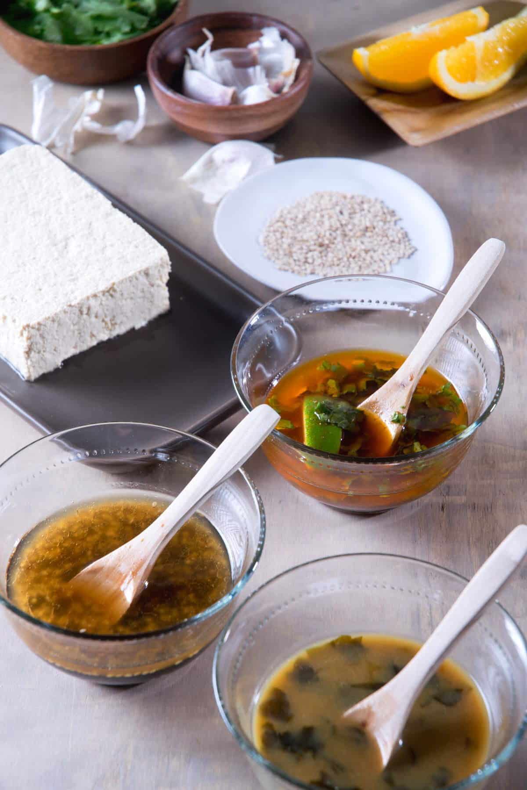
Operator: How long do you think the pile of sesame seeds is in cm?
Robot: Probably 8.2 cm.
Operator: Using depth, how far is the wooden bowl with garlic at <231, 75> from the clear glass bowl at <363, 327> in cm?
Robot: Roughly 23.0 cm in a straight line.
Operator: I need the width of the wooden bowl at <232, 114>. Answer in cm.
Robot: The wooden bowl at <232, 114>: about 9.7 cm.
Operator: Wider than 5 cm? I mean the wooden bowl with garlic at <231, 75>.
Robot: Yes
